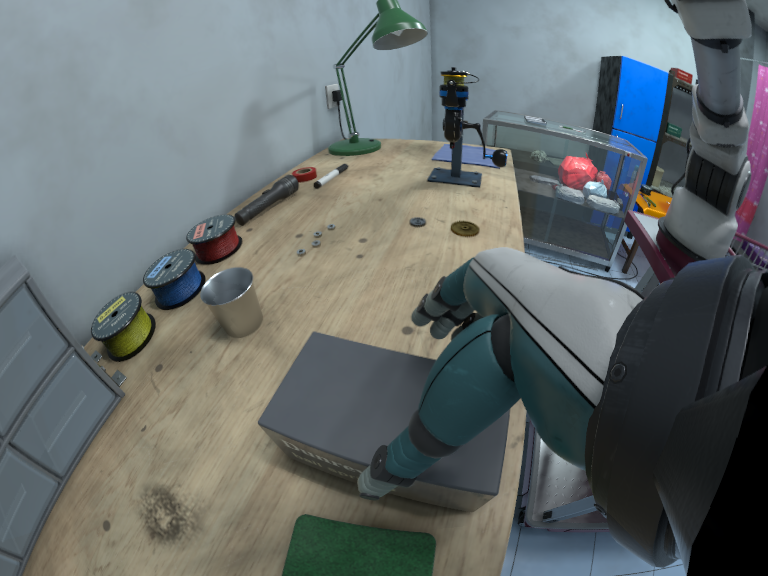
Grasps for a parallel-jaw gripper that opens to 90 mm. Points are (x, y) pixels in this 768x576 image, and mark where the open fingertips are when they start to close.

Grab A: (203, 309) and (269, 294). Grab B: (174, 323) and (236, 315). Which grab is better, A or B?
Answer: A

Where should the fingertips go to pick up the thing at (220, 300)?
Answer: [[203, 321], [267, 288]]

